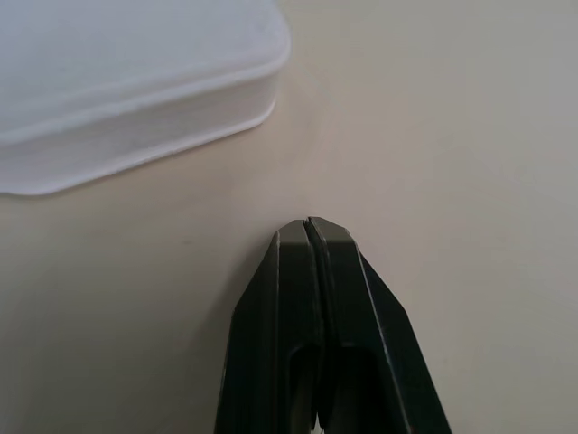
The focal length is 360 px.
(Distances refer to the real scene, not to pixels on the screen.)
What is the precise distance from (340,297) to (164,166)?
0.064 m

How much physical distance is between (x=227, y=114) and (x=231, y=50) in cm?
1.6

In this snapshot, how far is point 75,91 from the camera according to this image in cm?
7.5

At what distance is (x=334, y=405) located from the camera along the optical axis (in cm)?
6.1

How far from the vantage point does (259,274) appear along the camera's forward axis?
0.236 ft

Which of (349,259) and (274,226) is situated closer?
(349,259)

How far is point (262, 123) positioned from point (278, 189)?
23mm

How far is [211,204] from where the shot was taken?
0.098 metres

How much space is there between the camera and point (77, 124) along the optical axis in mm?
75

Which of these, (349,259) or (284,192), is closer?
(349,259)

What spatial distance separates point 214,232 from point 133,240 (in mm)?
21

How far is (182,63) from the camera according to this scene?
0.083 metres

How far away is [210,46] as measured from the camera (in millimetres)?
85

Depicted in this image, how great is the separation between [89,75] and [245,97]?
1.41 inches

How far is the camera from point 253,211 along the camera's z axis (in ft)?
0.327

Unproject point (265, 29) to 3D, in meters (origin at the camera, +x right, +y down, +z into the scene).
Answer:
(-0.005, -0.047, 0.088)

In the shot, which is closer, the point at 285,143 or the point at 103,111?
the point at 103,111

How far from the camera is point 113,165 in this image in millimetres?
91

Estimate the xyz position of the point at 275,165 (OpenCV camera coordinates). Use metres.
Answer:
(-0.003, -0.015, 0.109)

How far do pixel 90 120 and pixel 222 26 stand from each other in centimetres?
3.9

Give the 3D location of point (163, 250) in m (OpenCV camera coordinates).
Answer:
(-0.031, 0.009, 0.092)
